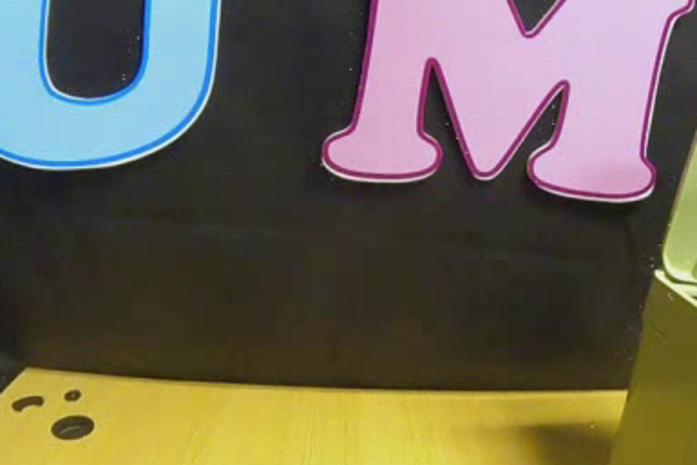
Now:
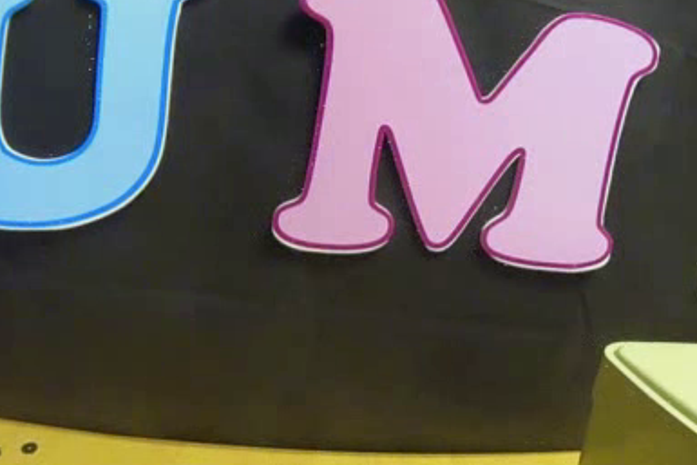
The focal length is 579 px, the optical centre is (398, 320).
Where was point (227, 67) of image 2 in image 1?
[273, 7]
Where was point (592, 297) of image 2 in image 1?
[636, 228]
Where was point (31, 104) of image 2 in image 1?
[77, 46]
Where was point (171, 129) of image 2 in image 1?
[219, 65]
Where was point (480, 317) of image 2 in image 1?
[527, 247]
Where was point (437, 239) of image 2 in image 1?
[484, 168]
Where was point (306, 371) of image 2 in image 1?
[355, 306]
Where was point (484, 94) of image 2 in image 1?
[528, 29]
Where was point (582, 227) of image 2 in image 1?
[626, 157]
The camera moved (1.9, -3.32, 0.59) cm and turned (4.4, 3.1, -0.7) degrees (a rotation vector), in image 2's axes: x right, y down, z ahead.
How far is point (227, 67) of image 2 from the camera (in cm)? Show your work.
Match in image 1: (273, 7)
Lens distortion: too large to triangulate
Depth ≈ 43.6 cm
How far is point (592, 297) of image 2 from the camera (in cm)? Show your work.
Match in image 1: (636, 228)
Lens distortion: too large to triangulate
Depth ≈ 59.9 cm
